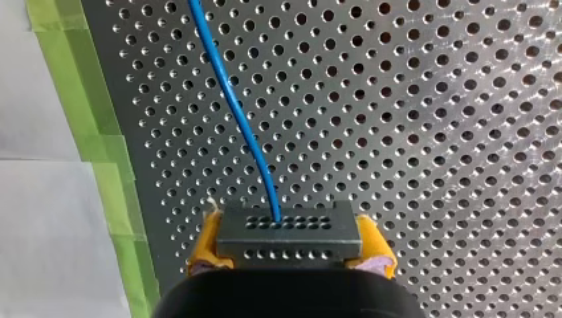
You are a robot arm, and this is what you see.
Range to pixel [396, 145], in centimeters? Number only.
32.6
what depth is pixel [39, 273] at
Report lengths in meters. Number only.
0.471
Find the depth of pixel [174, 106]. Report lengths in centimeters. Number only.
34.4
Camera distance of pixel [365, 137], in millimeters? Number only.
327
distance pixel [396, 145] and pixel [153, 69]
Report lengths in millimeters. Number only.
211
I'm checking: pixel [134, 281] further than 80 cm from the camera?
no
